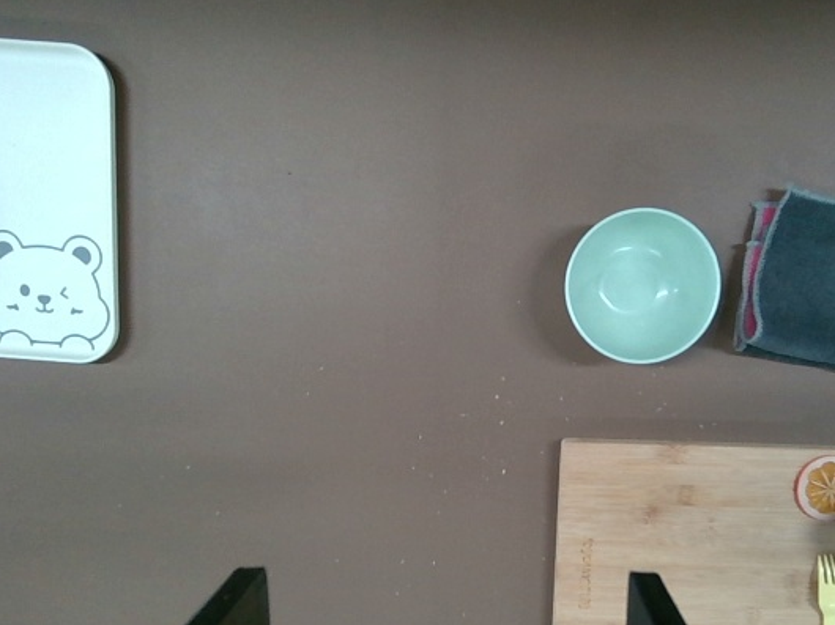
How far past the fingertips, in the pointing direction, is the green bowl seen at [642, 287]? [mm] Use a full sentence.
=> For the fingertips to be even with the green bowl seen at [642, 287], the arm must advance 356 millimetres.
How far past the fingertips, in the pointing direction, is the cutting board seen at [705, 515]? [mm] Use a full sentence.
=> For the fingertips to be even with the cutting board seen at [705, 515], the arm must advance 357 millimetres.
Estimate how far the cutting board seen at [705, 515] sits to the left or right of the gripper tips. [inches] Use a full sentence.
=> Lining my fingers up with the cutting board seen at [705, 515] takes a sideways move of 8 inches right.
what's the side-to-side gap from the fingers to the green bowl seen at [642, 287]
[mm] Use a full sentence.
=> I need to move sideways to line up with the green bowl seen at [642, 287], and the move is 138 millimetres right.
